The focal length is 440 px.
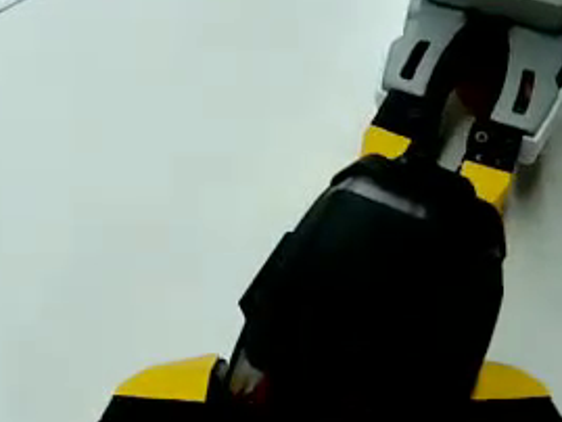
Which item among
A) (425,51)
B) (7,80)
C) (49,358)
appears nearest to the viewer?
(49,358)

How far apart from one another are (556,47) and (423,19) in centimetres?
6.9

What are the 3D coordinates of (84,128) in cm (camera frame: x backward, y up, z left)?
(-20.6, 3.9, 10.1)

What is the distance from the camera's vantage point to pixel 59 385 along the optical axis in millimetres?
126

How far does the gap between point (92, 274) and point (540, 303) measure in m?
0.180

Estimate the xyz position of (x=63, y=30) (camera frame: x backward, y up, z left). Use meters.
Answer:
(-0.268, 0.121, 0.160)

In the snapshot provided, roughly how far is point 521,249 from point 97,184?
19.3 cm

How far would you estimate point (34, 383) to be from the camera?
0.410 ft

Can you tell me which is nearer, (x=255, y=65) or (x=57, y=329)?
(x=57, y=329)

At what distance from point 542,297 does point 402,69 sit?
0.121 meters

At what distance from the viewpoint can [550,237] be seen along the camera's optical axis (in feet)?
0.607

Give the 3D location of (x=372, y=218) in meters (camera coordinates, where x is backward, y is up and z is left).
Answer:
(-0.074, -0.001, -0.016)

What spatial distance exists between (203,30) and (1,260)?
0.658 feet

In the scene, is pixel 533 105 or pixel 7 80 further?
pixel 7 80

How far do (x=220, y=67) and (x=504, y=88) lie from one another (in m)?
0.160

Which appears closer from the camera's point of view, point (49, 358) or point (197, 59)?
point (49, 358)

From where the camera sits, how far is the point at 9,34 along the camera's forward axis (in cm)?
26.2

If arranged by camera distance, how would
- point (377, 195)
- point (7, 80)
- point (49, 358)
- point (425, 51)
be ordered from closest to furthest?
point (377, 195) < point (49, 358) < point (425, 51) < point (7, 80)

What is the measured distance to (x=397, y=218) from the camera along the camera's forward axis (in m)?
0.074

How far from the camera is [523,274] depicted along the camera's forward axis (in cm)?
17.0

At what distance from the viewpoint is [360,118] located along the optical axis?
0.759 feet

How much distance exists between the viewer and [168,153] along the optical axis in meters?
0.200

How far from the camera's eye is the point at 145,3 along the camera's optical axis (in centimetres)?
30.2
